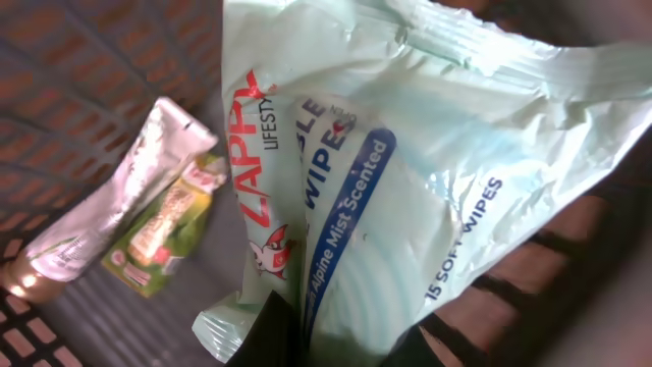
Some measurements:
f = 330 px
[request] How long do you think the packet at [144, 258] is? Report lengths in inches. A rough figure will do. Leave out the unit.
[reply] 5
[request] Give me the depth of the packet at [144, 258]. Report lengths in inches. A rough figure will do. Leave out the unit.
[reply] 11
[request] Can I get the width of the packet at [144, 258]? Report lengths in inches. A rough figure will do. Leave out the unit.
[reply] 2
